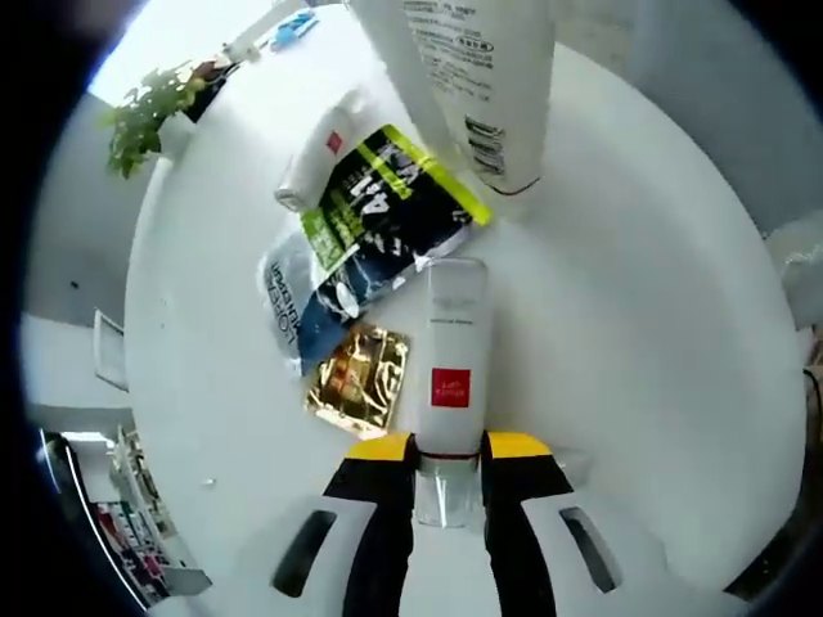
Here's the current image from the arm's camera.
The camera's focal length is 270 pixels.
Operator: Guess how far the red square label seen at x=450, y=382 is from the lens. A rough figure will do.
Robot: 10 centimeters
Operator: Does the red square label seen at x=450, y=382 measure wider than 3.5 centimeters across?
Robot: no
